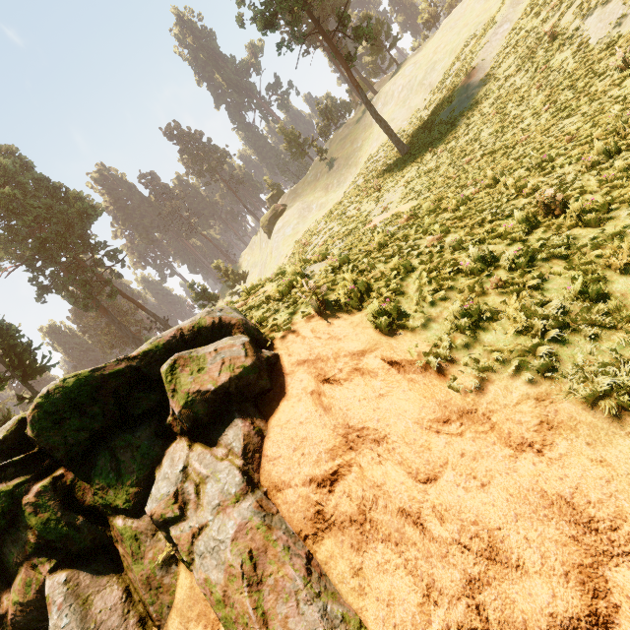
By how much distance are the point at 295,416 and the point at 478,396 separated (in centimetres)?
280

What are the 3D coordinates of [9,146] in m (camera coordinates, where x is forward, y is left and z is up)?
(37.91, 36.78, 20.32)

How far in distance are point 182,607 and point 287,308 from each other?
5.49 m

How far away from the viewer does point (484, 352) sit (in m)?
5.01

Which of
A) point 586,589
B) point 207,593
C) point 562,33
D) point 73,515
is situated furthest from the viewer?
point 562,33

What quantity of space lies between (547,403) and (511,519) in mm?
1532

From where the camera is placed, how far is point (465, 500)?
12.6 ft

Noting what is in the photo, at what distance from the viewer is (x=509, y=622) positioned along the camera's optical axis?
10.5ft

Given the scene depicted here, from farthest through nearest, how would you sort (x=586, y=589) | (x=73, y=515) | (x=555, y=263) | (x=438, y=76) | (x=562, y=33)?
(x=438, y=76) > (x=562, y=33) > (x=555, y=263) > (x=73, y=515) > (x=586, y=589)

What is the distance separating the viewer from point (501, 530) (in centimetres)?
358

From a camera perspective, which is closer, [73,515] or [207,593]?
[207,593]

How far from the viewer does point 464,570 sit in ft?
11.5

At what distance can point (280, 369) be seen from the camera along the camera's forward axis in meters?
6.00

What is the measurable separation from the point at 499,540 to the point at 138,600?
5.49 meters

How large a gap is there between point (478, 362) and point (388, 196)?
16.6 meters

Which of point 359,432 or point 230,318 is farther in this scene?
point 230,318

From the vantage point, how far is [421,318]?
5.96 metres

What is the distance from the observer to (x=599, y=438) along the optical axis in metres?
3.74

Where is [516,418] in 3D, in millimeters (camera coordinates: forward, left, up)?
(4176, -2669, -1377)

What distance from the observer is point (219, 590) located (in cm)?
385

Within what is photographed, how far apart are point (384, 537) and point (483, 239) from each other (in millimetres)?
6374

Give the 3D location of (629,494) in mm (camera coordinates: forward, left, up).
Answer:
(3367, -3362, -1920)
